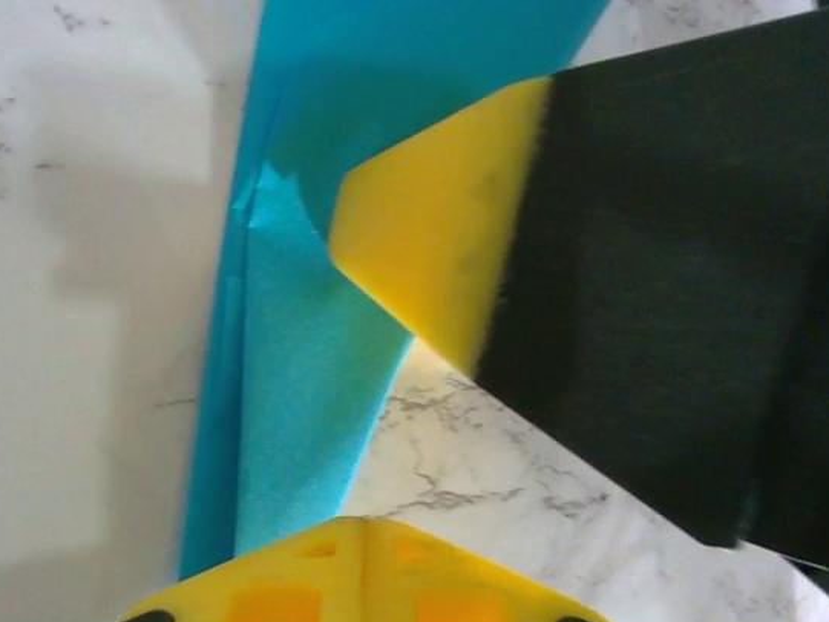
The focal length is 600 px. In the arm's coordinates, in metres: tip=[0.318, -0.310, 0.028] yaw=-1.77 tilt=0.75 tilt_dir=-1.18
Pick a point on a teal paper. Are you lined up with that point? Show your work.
Teal paper: at (354, 75)
Where the gripper would land, going straight down: (310, 520)
Error right in the picture ~ 0.008 m
Error up in the picture ~ 0.077 m
Picture right, in the arm's axes = (cos(yaw), sin(yaw)) = (cos(-1.77), sin(-1.77)) = (-0.198, -0.980)
Picture up, in the arm's axes = (-sin(yaw), cos(yaw)) = (0.980, -0.198)
Move = error right * picture right + error up * picture up = 0.008 * (-0.198, -0.980) + 0.077 * (0.980, -0.198) = (0.074, -0.023) m
Target = tip + move = (0.318, -0.310) + (0.074, -0.023) = (0.392, -0.333) m
Distance to move = sqrt(0.074**2 + (-0.023)**2) = 0.077 m
Lined up (within 0.02 m)? 0.077 >= 0.02, so no
